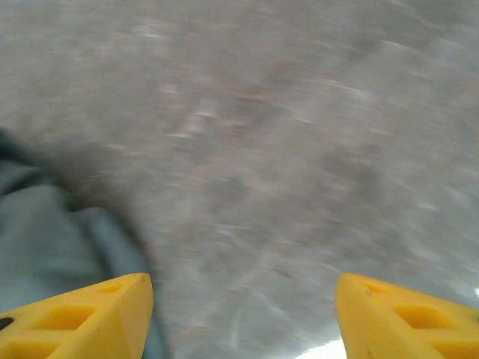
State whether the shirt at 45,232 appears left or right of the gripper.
left

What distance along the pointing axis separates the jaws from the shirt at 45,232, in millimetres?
65 mm

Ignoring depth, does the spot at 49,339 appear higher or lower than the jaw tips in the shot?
lower

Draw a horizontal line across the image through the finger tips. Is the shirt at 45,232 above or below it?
above

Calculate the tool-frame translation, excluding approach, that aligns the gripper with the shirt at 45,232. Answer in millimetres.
left by 112 mm, down by 27 mm

